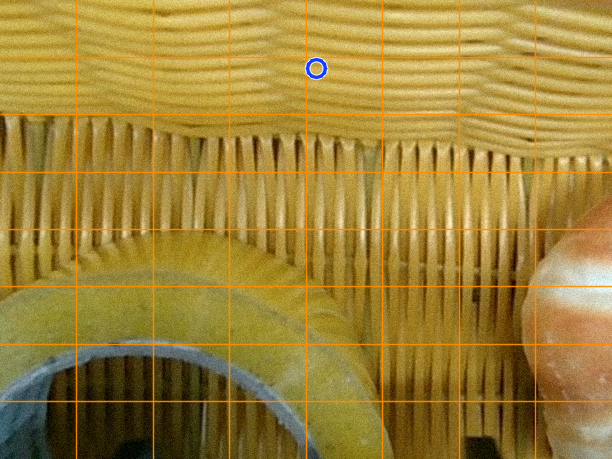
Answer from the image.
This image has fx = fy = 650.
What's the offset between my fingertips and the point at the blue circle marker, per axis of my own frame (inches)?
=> 0.1 inches right; 3.7 inches up; 0.5 inches back.
